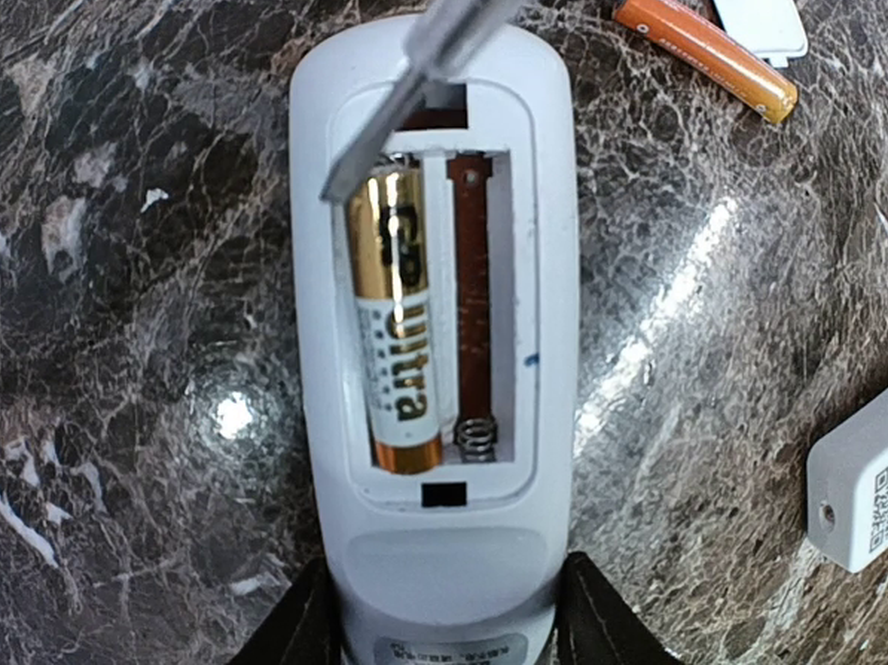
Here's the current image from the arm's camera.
To bring the jaws onto the spring at pixel x=481, y=436 vertically in the wrist view, the gripper should travel 3.8 centimetres up.
Distance from the fingertips to the white cover plate at pixel x=751, y=3: 14.1 centimetres.
Along where the gripper points, the separation between its tips and the loose orange battery at pixel x=702, y=49 is 3.3 centimetres.
Among the white remote control at pixel x=436, y=545 and the gold-and-white battery at pixel x=394, y=339, the end effector's fingertips are closer to the white remote control.
